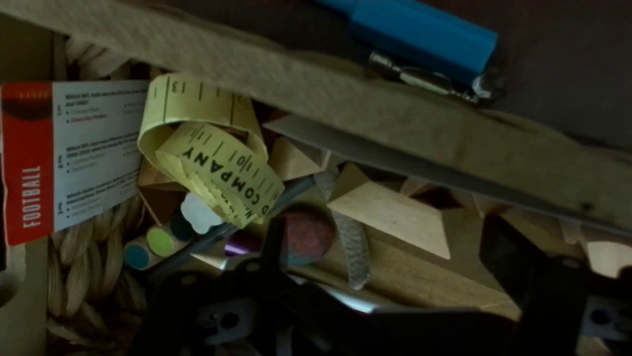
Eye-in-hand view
Which one is deeper in the image, the point at (15, 337) or the point at (130, 302)?

The point at (130, 302)

Which one is deeper in the image, the point at (280, 342) or the point at (298, 275)?

The point at (298, 275)

i need the depth for the point at (47, 311)

Approximately 164 mm

Taking 450 mm as the threshold, is the point at (317, 51) beyond it from the camera? (Y/N)

N

depth from camera for the point at (68, 333)

Approximately 167 mm

How far is the point at (280, 342) away from the point at (68, 333)?

Approximately 129 mm

